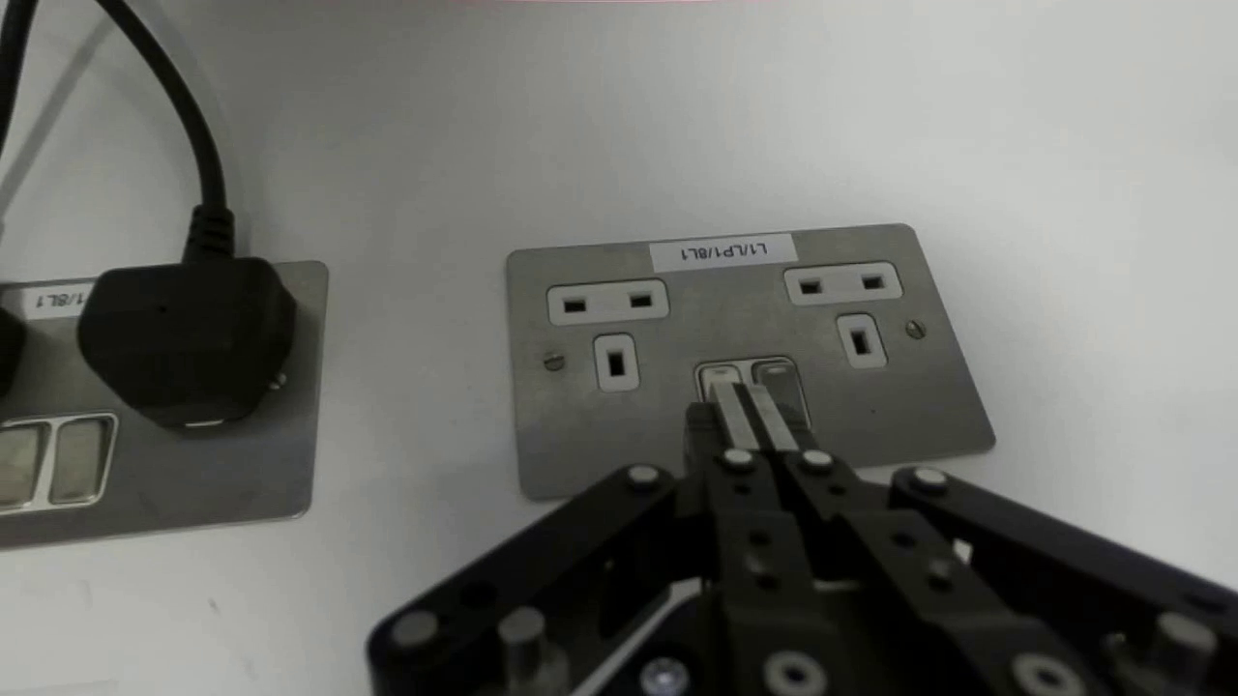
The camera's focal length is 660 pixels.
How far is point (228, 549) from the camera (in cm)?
18.2
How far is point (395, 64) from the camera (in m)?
0.264
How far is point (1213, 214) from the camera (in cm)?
24.9
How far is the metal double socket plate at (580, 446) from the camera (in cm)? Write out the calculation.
Actual size: about 14.7 cm
Opposite edges: (511, 377), (954, 331)
Apparent size = sqrt((954 - 511)^2 + (377 - 331)^2) = 445 px
Depth = focal length * actual size / apparent size = 660 * 14.7 / 445 = 21.8 cm
